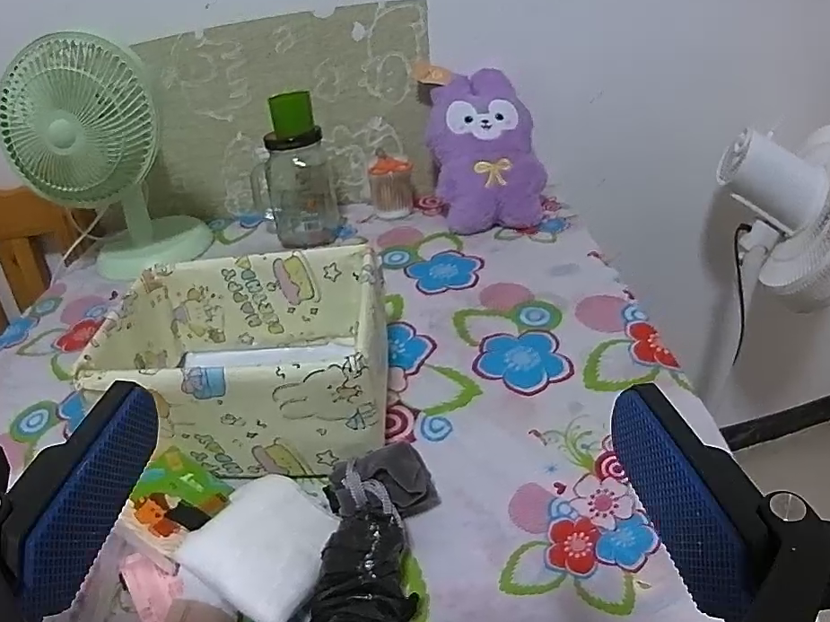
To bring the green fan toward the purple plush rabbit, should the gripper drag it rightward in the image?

Yes

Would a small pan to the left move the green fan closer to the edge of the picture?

No

